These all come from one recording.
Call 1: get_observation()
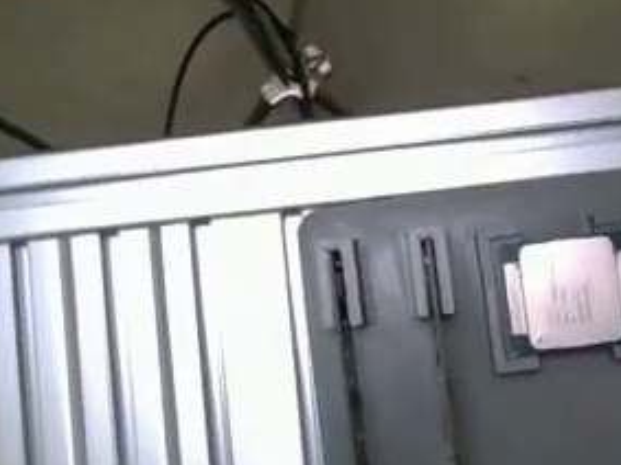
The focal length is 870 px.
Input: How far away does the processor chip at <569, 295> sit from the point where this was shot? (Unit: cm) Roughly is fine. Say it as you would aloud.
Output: thirty-three centimetres
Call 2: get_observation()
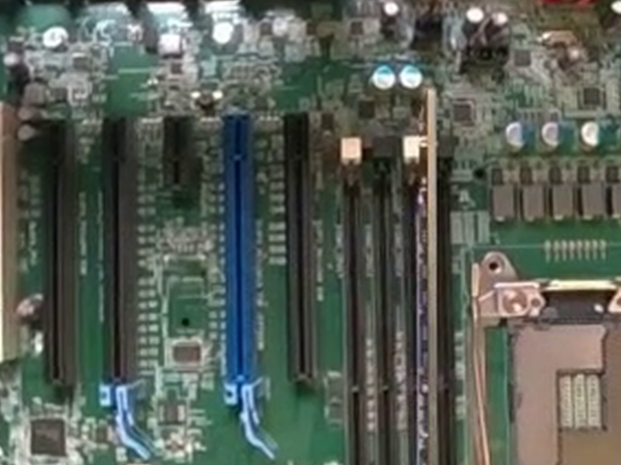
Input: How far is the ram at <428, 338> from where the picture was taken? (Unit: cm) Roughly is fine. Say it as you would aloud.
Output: twenty-nine centimetres
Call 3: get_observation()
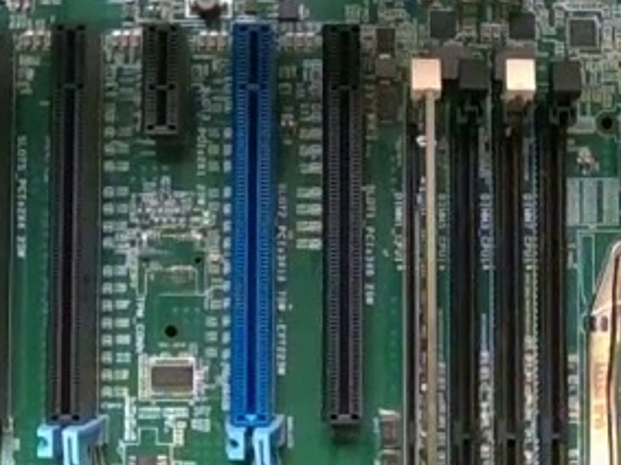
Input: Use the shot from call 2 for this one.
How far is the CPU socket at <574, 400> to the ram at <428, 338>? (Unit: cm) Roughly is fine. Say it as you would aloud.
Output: six centimetres
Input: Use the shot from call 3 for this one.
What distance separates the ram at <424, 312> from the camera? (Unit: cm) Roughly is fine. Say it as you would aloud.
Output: twenty centimetres
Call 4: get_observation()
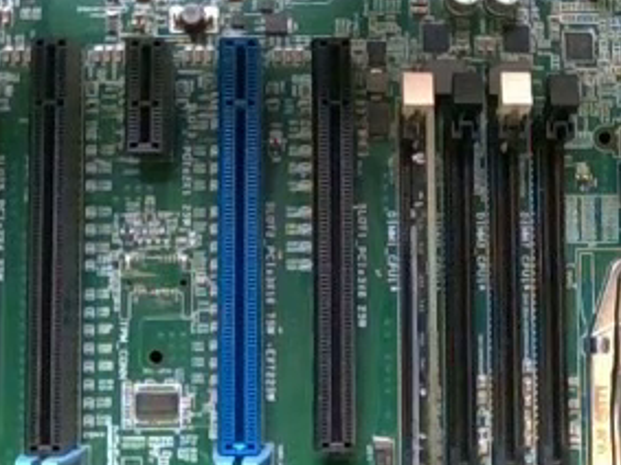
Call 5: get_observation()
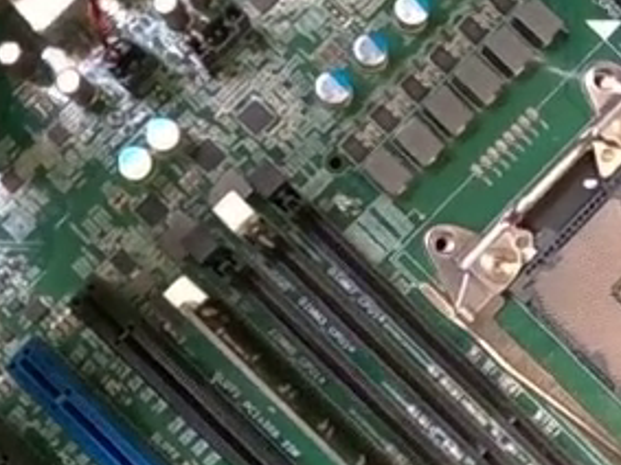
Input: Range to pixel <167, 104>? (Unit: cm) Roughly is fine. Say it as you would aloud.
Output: twenty-one centimetres
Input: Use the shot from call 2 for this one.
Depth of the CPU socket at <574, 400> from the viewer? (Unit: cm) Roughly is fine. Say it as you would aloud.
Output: twenty-nine centimetres
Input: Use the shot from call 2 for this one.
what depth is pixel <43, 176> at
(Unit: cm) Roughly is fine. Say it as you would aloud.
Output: thirty centimetres
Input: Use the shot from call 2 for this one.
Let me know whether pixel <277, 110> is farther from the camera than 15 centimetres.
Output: yes
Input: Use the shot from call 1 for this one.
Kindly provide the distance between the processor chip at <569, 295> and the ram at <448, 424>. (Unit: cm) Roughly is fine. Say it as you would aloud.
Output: seven centimetres
